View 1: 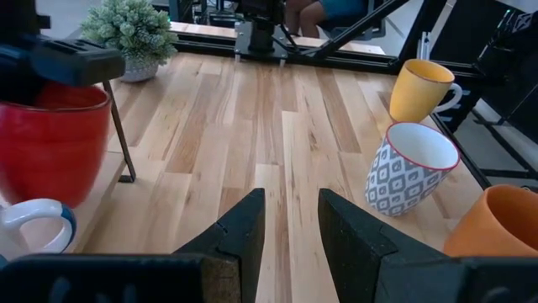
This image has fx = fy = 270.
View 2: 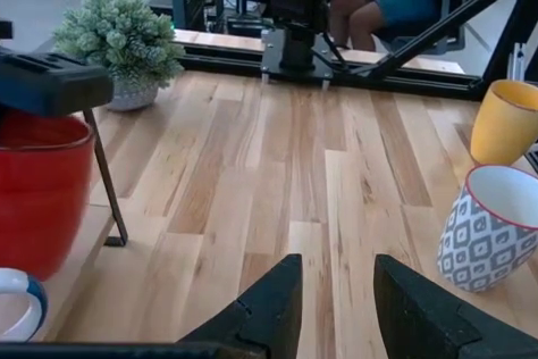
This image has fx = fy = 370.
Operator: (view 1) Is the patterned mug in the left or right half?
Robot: Right.
